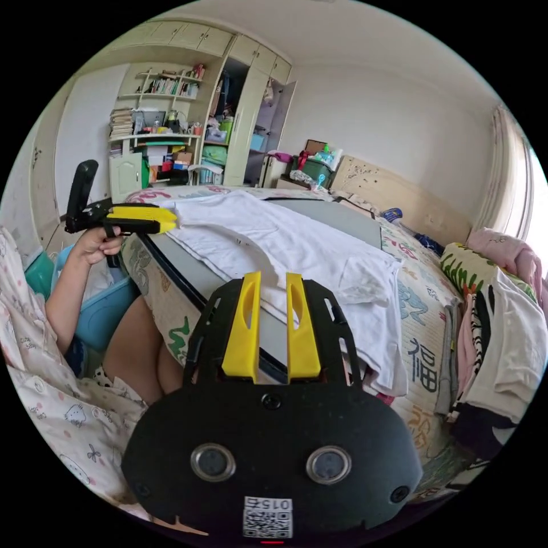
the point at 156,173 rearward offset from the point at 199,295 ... 1767 millimetres
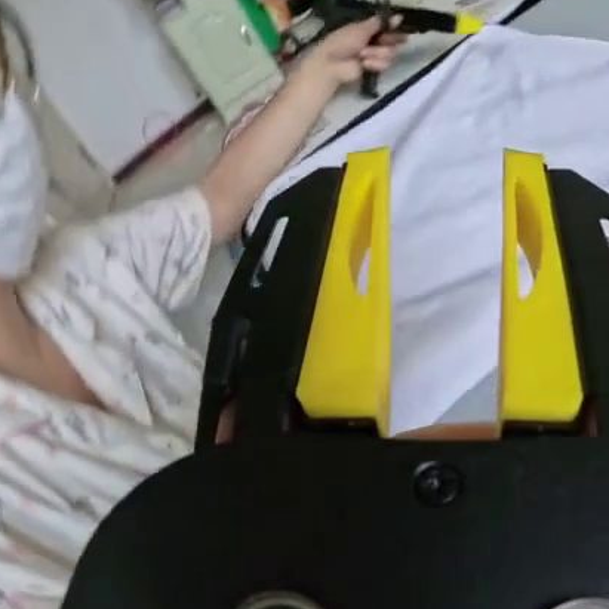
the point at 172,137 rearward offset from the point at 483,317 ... 3238 millimetres
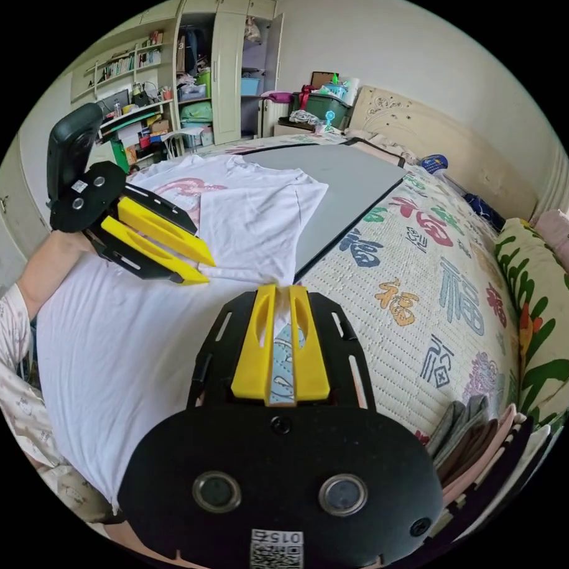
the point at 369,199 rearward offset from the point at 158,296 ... 259 millimetres
